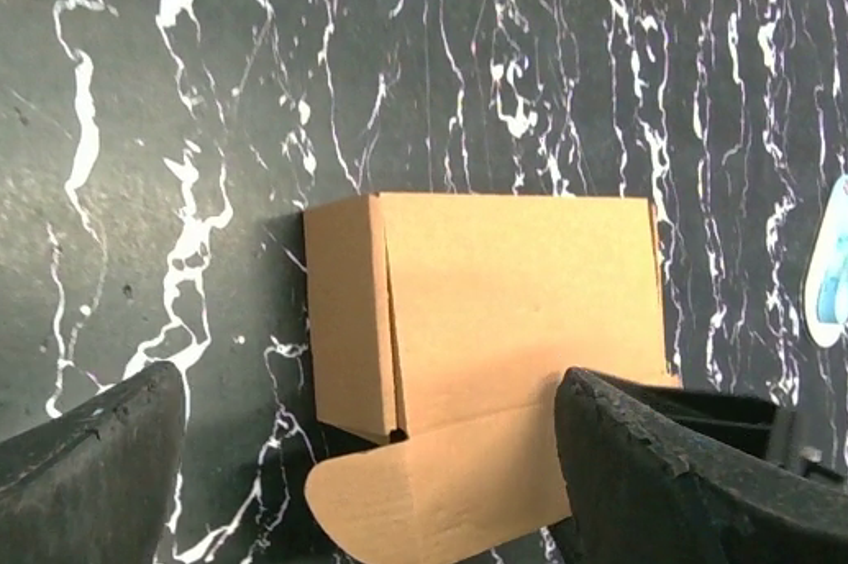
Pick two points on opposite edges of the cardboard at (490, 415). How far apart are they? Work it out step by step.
Actual size ~ 14.0 cm
Opposite edges: (490, 195), (490, 548)
Size in pixels = 548 - 195 = 353 px
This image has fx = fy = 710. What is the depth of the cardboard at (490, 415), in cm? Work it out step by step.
Distance from the camera = focal length * actual size / size in pixels = 710 * 14.0 / 353 = 28.2 cm
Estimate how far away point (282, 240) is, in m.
0.299
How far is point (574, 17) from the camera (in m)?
0.418
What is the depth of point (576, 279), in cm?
32.2
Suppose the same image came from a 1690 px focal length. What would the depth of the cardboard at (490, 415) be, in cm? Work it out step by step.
Distance from the camera = focal length * actual size / size in pixels = 1690 * 14.0 / 353 = 67.0 cm
